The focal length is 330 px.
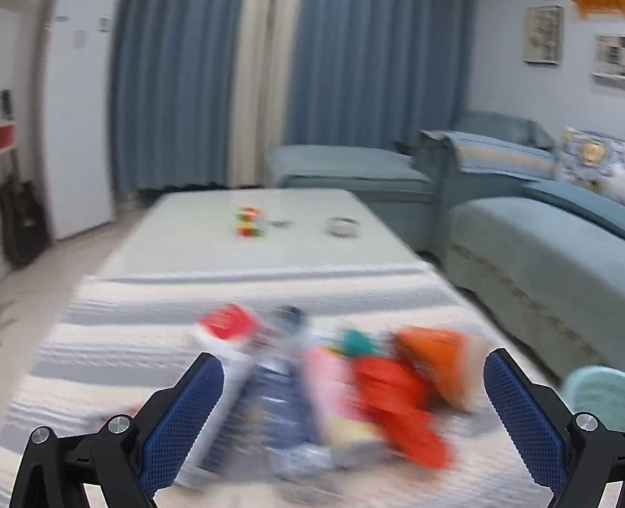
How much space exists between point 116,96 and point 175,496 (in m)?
2.431

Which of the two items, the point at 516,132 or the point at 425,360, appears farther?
the point at 516,132

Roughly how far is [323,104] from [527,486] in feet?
7.883

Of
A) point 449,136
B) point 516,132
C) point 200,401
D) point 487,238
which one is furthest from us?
point 516,132

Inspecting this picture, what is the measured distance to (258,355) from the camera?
33.2 centimetres

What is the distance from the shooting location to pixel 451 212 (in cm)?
130.6

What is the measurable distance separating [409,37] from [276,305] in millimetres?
2471

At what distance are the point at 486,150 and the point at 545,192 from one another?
0.323m

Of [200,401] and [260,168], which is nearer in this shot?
[200,401]

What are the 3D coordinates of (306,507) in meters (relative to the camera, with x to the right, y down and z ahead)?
(-0.012, 0.212, 0.215)

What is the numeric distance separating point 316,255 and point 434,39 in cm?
242.9

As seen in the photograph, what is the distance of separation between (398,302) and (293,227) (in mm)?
403

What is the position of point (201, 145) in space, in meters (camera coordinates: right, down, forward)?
(-0.807, -0.765, 2.152)

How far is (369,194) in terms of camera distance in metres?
1.386

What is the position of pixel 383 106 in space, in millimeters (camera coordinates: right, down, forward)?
(517, -1137, 2276)

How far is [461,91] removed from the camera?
7.527ft

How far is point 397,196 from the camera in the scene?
1.416 meters

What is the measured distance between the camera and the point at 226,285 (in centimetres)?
55.9

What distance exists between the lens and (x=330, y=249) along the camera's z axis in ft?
2.364

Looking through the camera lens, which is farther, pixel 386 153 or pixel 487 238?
pixel 386 153

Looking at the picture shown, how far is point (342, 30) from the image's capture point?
77.35 inches

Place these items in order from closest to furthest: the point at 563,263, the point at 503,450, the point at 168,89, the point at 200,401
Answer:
the point at 200,401, the point at 503,450, the point at 563,263, the point at 168,89

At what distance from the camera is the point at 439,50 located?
213.5 cm
